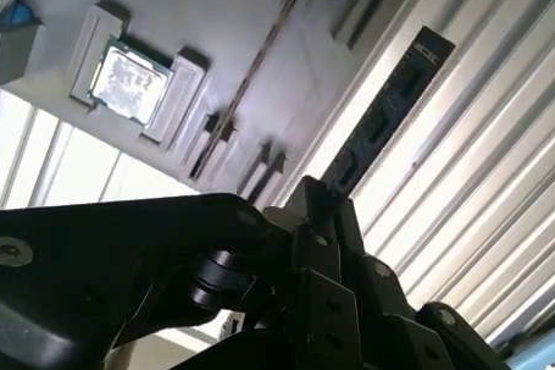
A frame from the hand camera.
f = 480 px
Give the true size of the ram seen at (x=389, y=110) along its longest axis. 52 mm
